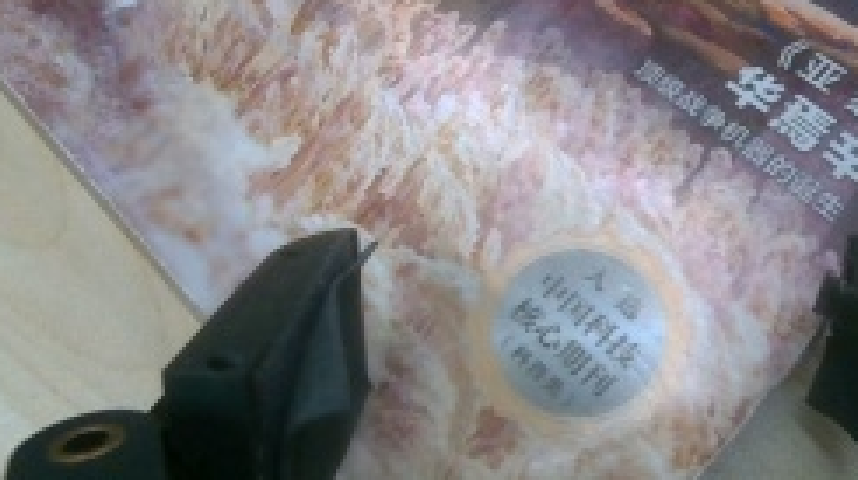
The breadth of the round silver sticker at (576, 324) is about 0.9 in.
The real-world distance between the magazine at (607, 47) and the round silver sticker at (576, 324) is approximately 1.8 in.
